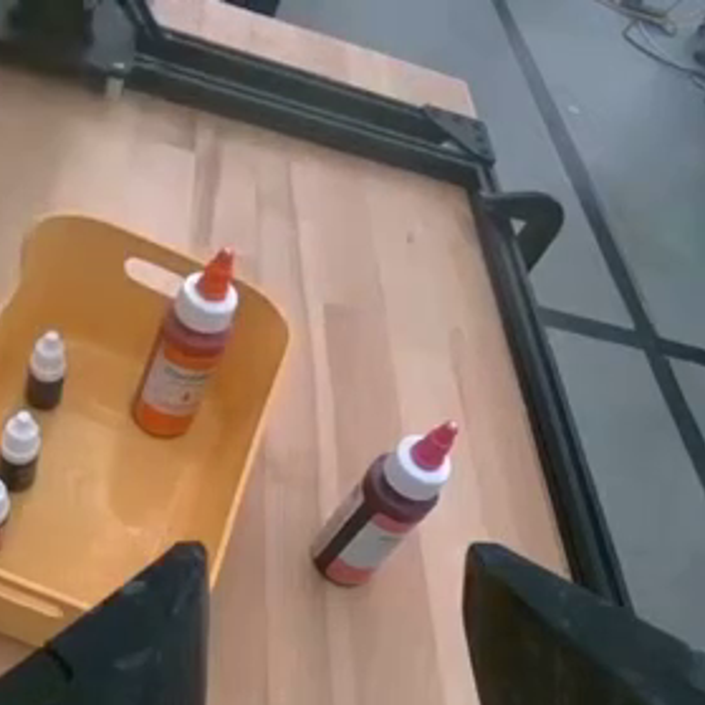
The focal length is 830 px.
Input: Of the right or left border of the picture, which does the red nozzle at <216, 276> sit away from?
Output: right
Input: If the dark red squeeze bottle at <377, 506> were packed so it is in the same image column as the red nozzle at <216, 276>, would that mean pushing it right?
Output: no
